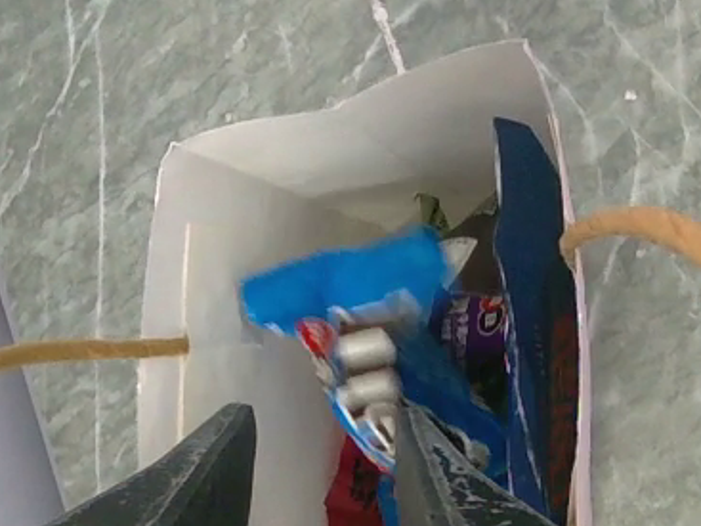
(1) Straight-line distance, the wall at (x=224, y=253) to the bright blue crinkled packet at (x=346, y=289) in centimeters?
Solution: 3.6
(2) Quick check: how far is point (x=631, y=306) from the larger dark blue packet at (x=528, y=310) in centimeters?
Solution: 17.9
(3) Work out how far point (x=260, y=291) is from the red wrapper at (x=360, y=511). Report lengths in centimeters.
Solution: 10.9
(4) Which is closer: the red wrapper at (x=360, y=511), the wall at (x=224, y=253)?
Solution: wall
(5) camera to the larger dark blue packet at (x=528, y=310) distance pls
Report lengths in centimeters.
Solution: 16.9
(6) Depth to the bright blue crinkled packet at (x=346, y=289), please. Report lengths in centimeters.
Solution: 20.2
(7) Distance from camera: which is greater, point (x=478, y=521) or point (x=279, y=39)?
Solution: point (x=279, y=39)
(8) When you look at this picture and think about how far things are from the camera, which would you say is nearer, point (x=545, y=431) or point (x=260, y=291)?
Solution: point (x=545, y=431)
